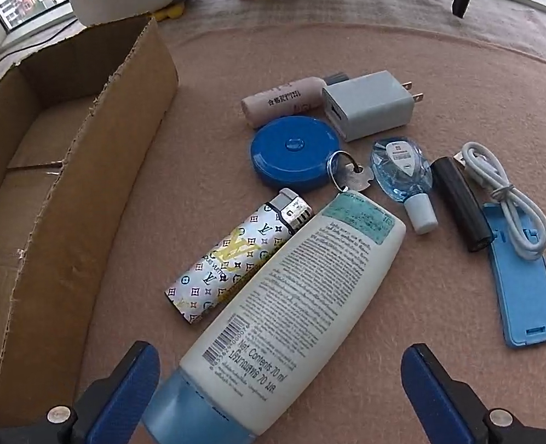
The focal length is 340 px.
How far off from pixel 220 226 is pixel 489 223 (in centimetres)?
14.8

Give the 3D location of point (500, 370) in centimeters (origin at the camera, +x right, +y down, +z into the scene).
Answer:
(10.9, 6.9, 12.4)

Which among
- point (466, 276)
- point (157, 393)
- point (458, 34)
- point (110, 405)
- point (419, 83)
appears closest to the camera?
point (110, 405)

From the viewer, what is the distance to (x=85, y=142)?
139mm

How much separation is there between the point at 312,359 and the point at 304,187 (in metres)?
0.090

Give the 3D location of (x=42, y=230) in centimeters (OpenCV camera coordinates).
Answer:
(-9.5, 0.1, 11.7)

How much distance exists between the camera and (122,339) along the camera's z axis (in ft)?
0.509

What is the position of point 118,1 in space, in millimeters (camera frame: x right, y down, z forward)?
(-176, -257, 299)

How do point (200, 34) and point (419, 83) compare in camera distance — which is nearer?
point (419, 83)

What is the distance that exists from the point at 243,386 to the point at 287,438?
1.56 inches

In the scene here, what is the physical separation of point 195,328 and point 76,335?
0.063m

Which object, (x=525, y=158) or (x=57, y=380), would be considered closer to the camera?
(x=57, y=380)

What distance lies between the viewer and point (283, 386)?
11.5cm

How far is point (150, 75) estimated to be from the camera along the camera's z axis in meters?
0.193

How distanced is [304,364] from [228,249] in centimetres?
6.7

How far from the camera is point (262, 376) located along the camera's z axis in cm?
11.4

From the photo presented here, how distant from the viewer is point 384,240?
14.4 centimetres

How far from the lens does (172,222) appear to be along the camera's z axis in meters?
0.185

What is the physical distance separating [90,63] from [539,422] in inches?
15.21

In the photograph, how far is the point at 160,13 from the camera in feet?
1.067

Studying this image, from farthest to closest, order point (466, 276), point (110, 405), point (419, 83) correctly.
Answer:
point (419, 83)
point (466, 276)
point (110, 405)

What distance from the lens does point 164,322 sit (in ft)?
0.517
